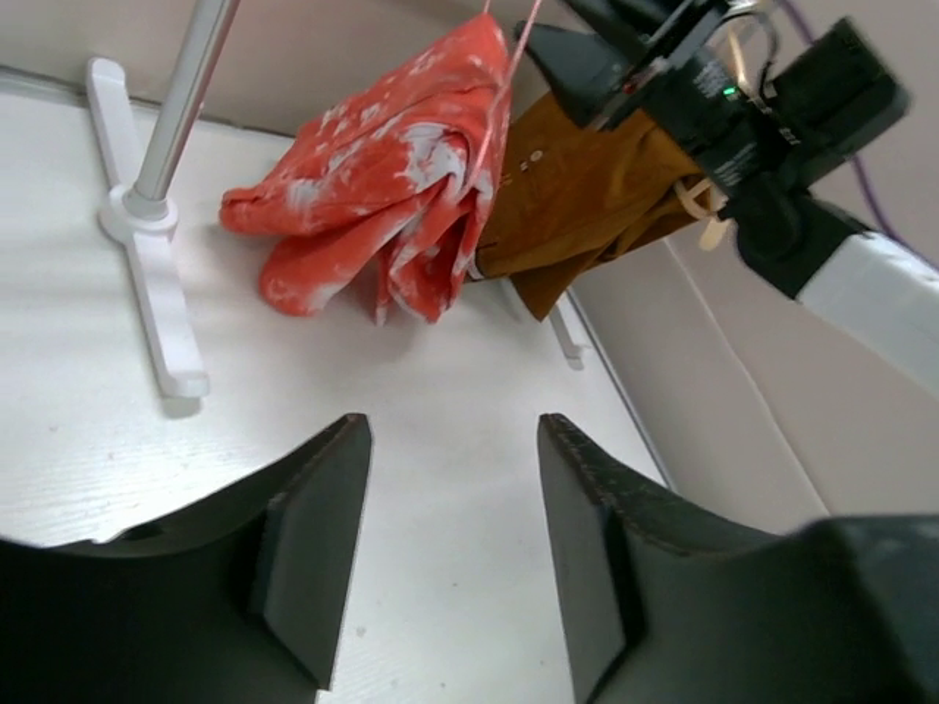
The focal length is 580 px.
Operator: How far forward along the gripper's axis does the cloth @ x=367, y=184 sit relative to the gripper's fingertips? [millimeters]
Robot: Looks like 328mm.
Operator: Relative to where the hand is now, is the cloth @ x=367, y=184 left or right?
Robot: The answer is left.
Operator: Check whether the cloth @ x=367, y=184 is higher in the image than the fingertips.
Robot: Yes.
